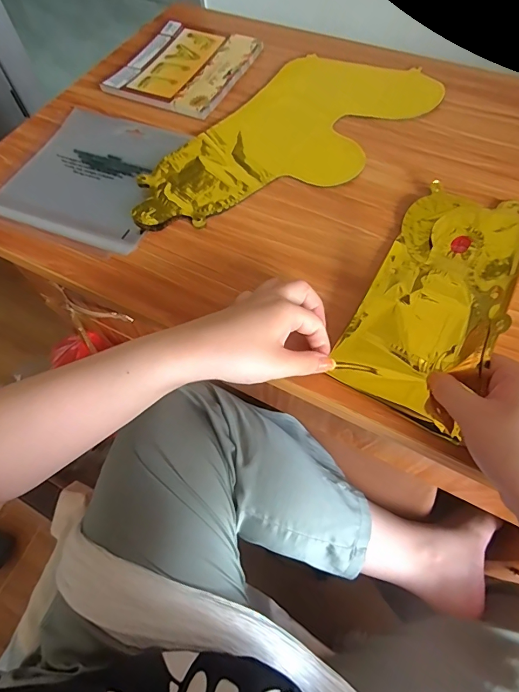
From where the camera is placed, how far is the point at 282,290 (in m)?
0.342

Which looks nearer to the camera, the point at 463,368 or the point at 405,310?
the point at 463,368

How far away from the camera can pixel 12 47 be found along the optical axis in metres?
1.345

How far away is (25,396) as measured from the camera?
30.2 cm

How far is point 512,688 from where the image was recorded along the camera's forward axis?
0.411 metres

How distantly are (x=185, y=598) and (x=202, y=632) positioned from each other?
35mm

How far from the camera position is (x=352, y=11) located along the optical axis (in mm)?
797

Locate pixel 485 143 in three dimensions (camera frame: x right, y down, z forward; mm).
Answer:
(273, -244, 478)

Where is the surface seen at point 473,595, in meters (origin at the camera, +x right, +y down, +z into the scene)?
(0.275, 0.320, 0.506)

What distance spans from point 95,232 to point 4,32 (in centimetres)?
141.3

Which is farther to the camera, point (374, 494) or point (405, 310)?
point (374, 494)

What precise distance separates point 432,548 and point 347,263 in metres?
0.394

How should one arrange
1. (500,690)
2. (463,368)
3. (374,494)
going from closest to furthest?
(463,368) < (500,690) < (374,494)

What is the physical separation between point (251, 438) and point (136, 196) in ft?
1.045

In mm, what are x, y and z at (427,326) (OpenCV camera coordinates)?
(143, -16, 336)

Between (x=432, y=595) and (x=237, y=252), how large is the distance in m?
0.483

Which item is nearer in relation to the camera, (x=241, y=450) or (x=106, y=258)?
(x=106, y=258)

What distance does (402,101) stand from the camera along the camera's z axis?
0.521m

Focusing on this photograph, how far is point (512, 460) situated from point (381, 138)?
1.358 ft

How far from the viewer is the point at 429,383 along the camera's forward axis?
0.323 m

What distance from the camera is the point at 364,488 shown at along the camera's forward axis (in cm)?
60.2

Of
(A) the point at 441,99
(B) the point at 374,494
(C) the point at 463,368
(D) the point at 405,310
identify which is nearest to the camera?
(C) the point at 463,368

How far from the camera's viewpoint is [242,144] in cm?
48.8
